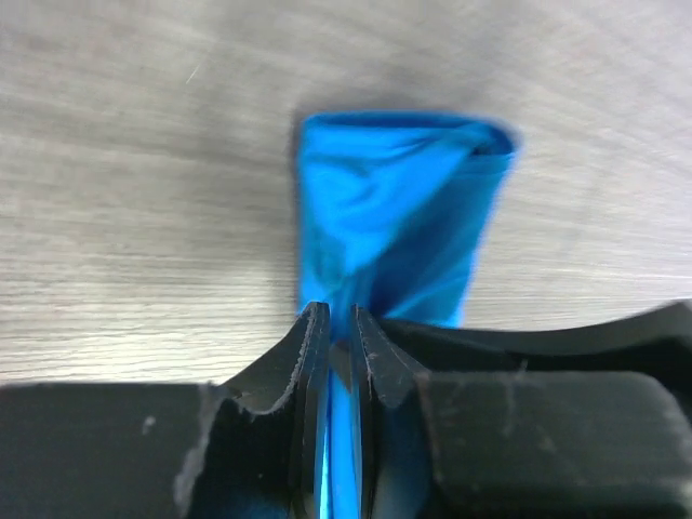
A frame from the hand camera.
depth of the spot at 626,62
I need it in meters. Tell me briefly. 0.208m, roughly.
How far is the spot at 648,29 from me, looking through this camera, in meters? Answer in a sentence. It's about 0.204m away.
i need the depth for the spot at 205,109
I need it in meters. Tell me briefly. Roughly 0.127m.
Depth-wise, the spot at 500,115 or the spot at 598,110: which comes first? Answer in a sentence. The spot at 500,115 is closer to the camera.
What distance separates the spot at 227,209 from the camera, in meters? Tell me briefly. Close to 0.144m.
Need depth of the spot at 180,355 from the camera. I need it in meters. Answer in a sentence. It's 0.162m away.
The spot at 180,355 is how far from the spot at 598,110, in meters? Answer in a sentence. That's roughly 0.229m.
